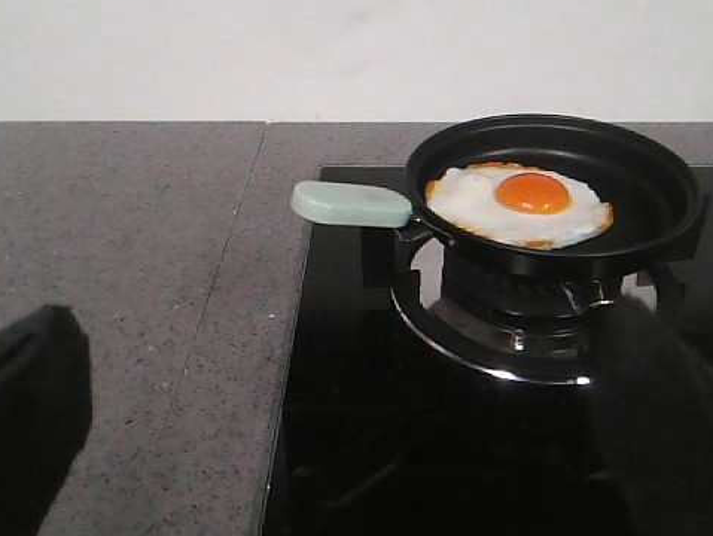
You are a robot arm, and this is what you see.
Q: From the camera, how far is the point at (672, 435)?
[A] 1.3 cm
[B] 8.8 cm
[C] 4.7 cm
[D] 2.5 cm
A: [B]
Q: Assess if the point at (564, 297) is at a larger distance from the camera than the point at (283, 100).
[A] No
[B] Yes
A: [A]
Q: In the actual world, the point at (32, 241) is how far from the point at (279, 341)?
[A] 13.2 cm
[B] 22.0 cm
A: [B]
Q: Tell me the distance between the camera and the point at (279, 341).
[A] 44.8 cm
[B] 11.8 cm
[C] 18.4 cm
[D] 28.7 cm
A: [A]
